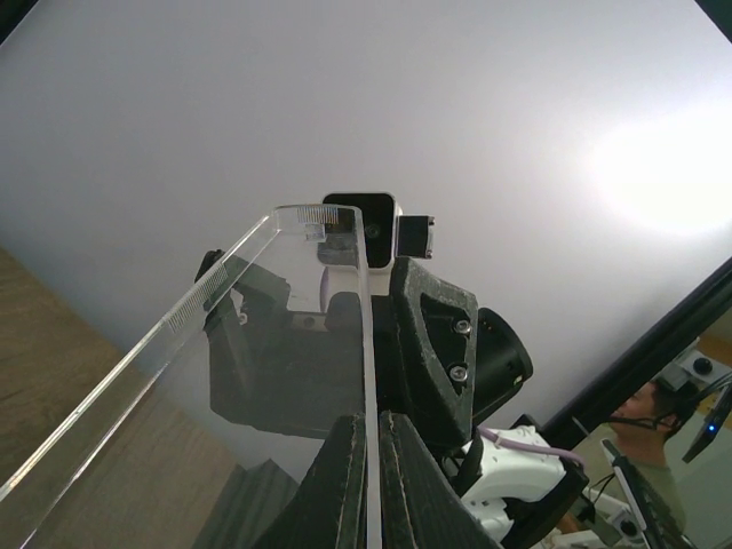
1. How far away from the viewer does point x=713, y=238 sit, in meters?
That's 0.691 meters.
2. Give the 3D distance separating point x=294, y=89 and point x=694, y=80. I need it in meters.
Roughly 0.596 meters.
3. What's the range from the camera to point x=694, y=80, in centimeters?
66.1 centimeters from the camera.
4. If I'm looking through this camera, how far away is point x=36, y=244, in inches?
Approximately 26.6 inches.
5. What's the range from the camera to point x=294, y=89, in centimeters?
The depth is 65.8 centimeters.
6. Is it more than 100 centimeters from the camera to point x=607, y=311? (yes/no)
No.
